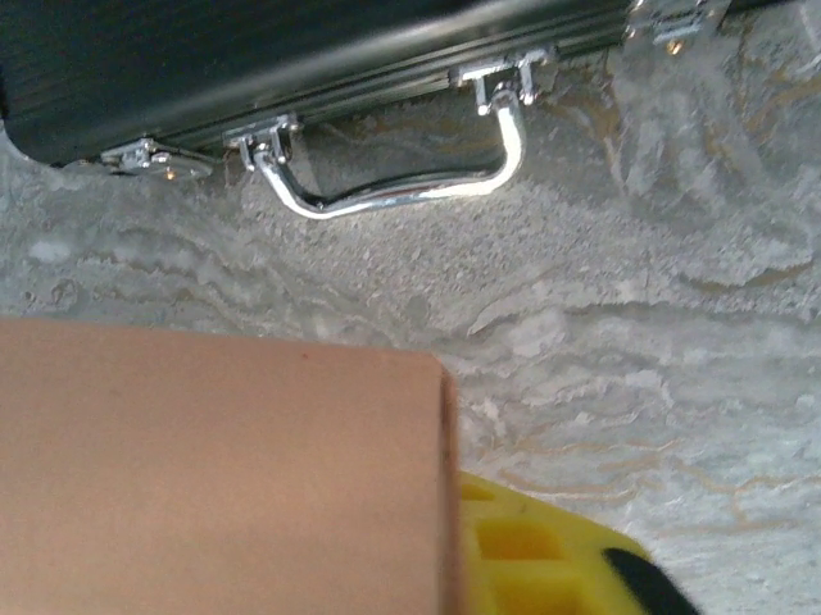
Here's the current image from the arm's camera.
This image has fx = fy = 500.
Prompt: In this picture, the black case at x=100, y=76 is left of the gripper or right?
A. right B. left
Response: B

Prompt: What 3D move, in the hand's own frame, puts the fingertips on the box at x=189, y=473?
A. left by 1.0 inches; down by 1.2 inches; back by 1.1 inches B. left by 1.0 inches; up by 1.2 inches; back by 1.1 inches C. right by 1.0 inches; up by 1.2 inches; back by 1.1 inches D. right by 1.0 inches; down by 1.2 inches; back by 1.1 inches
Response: B

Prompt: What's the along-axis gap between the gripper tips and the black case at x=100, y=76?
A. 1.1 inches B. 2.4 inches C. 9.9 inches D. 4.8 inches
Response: D

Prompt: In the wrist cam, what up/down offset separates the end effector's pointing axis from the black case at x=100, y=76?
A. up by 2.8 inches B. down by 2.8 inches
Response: A

